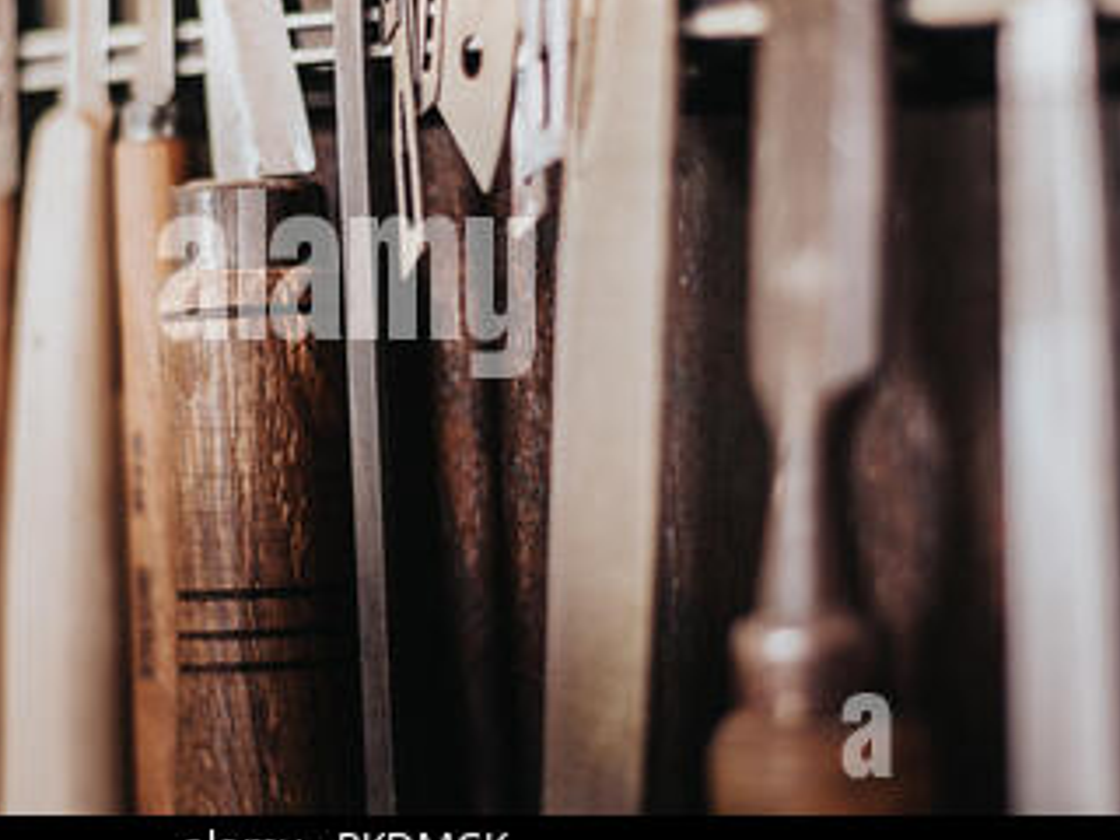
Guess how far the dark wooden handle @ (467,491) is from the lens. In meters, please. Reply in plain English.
0.509 m or so.

